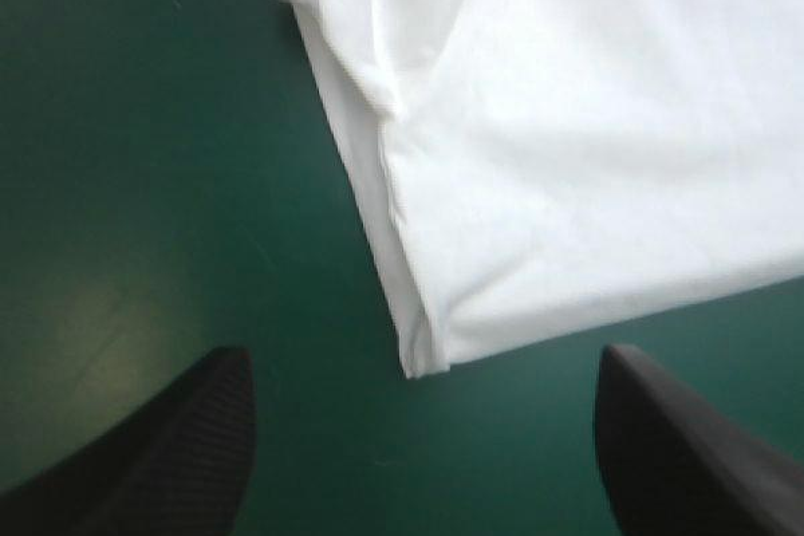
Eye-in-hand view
Getting the TCP in line with the cloth located at <594, 127> takes 6.4 centimeters to the right and 1.5 centimeters up.
Moving straight along its axis, the tool tip reaches the level of the cloth located at <594, 127> after 14.5 centimeters.
